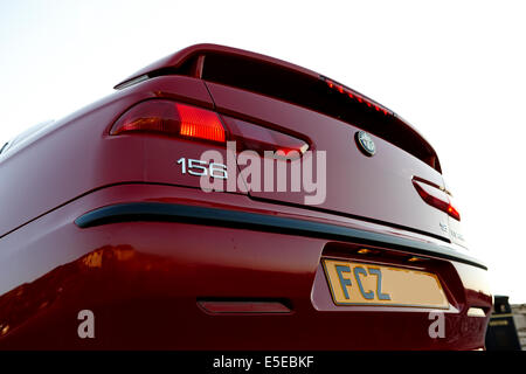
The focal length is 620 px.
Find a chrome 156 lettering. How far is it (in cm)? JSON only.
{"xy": [202, 168], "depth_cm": 161.1}
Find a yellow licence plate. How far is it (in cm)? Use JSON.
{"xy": [382, 285], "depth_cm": 184.8}
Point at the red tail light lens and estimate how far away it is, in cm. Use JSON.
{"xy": [203, 127], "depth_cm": 166.7}
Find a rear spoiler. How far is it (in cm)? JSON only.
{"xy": [290, 91], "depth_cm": 203.1}
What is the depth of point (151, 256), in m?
1.457
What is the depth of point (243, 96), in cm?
179.7
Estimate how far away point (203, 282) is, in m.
1.489
